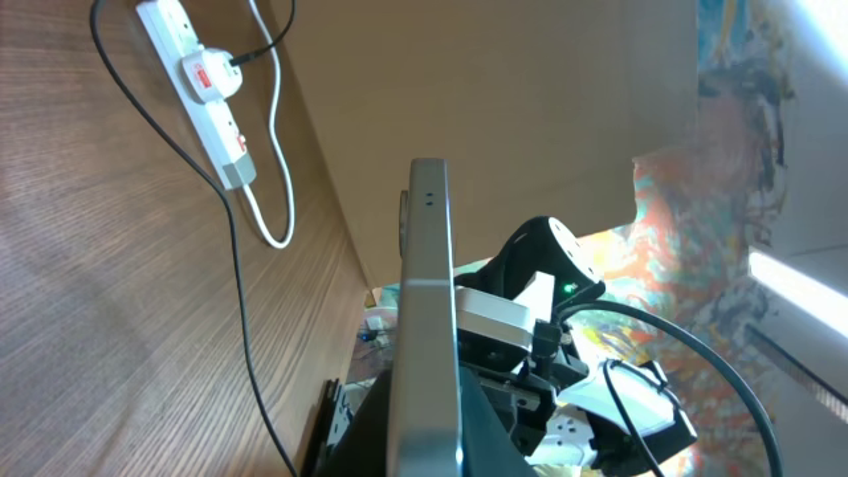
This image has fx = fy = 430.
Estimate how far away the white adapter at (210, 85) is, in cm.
44.3
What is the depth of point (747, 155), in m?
2.449
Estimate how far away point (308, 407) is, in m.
0.588
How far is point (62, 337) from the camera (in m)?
0.274
